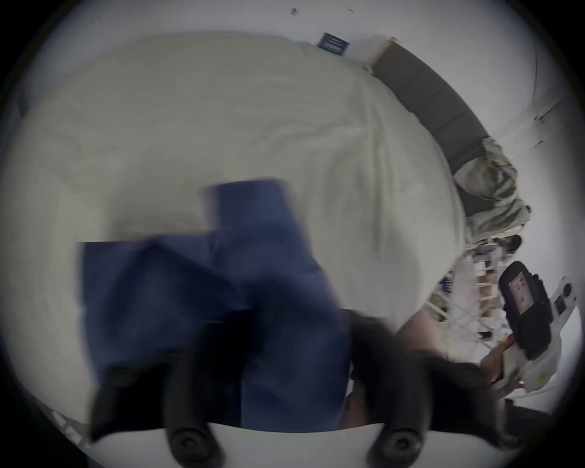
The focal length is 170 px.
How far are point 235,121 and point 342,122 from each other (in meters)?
0.21

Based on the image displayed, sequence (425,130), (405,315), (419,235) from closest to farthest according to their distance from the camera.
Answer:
(405,315) < (419,235) < (425,130)

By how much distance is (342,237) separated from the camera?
21.8cm

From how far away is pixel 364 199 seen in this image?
0.825ft

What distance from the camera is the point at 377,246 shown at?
9.53 inches

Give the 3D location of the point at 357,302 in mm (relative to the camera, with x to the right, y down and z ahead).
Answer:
(85, 90, 208)

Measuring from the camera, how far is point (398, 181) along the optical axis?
0.32 meters

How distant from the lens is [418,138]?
487mm

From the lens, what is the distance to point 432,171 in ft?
1.48

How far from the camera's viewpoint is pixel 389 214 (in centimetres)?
27.2

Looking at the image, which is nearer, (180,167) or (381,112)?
(180,167)

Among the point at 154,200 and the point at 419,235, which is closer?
the point at 154,200

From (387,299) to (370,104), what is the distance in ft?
1.75

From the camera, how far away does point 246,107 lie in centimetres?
21.0

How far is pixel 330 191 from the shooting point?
0.743ft

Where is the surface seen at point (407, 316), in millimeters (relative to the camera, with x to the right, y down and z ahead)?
(212, 151, 254)

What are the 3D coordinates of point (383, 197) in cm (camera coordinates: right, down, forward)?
(15.8, -6.5, 27.5)

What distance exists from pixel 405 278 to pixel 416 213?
0.16 metres

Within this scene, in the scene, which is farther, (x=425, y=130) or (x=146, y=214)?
(x=425, y=130)

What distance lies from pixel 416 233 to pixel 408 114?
680 millimetres

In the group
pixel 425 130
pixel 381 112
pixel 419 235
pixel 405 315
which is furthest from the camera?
pixel 425 130

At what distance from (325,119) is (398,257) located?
28.0cm

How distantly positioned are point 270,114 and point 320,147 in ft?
0.31
